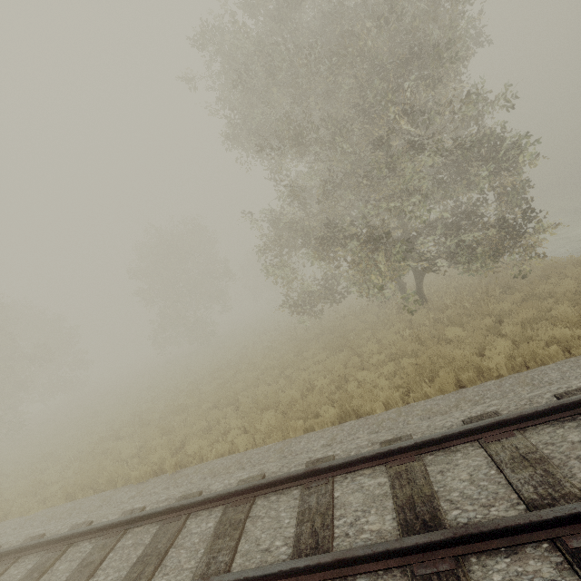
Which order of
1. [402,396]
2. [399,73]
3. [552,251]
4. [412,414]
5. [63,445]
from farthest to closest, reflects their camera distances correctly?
[552,251]
[63,445]
[399,73]
[402,396]
[412,414]

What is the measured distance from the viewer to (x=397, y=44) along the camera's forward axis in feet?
32.3

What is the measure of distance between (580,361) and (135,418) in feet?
56.4

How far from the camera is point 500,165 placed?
1042 centimetres

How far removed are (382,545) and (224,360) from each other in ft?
58.7

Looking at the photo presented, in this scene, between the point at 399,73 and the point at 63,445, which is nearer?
the point at 399,73

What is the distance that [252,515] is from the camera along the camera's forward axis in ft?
15.2

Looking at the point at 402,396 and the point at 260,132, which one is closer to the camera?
the point at 402,396

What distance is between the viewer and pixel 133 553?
487 cm

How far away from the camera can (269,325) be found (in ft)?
102

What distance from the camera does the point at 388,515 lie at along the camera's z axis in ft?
12.1

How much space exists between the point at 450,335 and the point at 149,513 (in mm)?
8701

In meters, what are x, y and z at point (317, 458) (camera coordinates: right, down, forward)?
(0.49, 3.06, 5.28)

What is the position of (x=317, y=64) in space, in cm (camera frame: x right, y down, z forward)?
(94, -794, 1023)

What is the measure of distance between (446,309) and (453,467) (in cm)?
859

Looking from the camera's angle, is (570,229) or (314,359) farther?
(570,229)

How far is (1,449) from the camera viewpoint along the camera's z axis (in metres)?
20.8

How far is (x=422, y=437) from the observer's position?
4480 mm

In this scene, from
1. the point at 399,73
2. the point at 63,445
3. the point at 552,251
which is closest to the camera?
the point at 399,73

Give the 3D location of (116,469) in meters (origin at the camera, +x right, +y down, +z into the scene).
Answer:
(-5.25, 5.41, 8.77)

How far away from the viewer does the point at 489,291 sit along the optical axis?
11250mm

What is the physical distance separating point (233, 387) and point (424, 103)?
13.1 m
